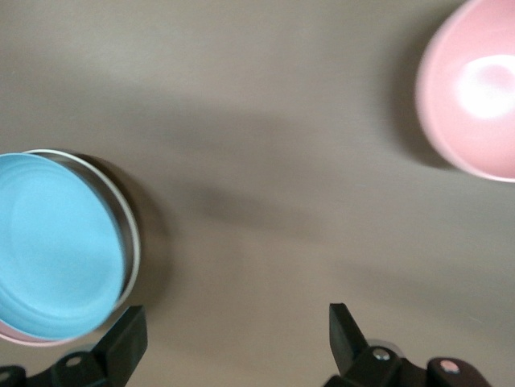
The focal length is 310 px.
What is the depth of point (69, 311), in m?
0.342
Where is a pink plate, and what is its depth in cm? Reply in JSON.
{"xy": [465, 82], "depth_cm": 24.5}
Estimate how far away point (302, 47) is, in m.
0.276
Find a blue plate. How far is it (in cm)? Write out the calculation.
Pixel: (61, 246)
Opposite edges: (61, 165), (61, 339)
Span in the image = 339 - 165 = 174 px
Real span ≈ 18.4 cm
Depth = focal length * real span / span in the image = 310 * 18.4 / 174 = 32.8 cm
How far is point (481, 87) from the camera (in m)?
0.247
